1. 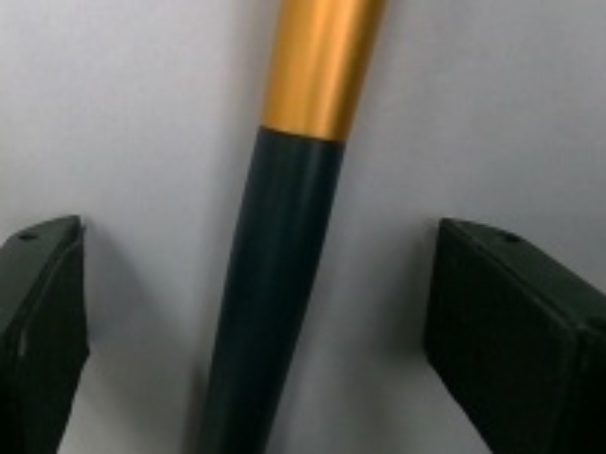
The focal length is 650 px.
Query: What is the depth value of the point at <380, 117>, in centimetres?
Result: 10.4
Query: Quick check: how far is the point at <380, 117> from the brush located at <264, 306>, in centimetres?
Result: 3.4
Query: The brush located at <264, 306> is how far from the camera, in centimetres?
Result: 9.6
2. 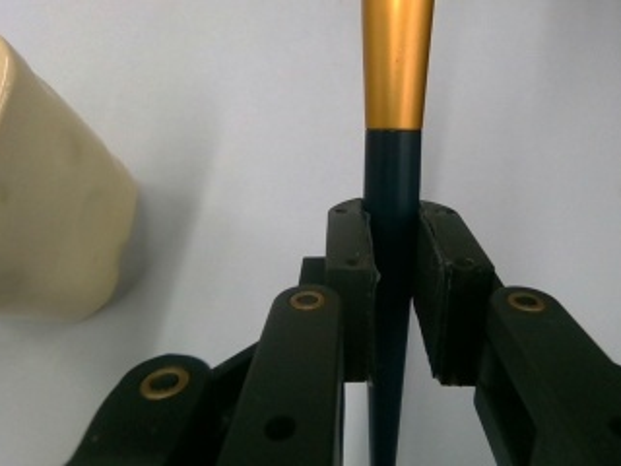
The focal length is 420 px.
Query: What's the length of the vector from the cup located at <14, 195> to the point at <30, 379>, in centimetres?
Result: 12.1
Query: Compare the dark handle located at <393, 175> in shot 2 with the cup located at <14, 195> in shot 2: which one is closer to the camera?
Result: dark handle
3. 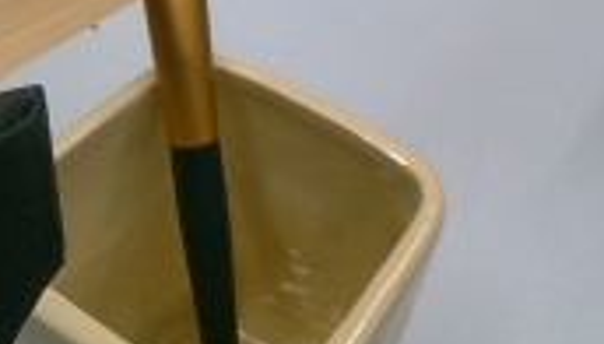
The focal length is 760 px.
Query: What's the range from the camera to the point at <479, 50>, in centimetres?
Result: 39.5
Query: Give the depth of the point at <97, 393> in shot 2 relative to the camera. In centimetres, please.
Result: 21.4
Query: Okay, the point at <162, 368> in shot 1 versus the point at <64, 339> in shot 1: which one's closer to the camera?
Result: point at <64, 339> in shot 1
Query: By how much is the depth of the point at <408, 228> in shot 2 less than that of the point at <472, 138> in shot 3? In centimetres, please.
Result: 26.2
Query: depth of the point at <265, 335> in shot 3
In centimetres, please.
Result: 26.5
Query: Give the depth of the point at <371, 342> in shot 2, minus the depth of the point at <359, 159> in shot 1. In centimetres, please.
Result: -2.8
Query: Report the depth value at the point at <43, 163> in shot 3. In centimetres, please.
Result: 8.4
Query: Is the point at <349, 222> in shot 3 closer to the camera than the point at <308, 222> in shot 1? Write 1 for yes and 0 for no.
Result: 0
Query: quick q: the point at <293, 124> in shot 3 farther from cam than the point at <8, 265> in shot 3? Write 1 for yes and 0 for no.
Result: 1
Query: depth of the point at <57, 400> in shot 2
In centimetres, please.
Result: 21.3
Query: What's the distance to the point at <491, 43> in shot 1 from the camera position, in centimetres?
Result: 10.4
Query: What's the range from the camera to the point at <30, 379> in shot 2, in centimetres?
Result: 21.6
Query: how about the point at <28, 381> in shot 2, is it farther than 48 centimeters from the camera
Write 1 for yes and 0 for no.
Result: 0
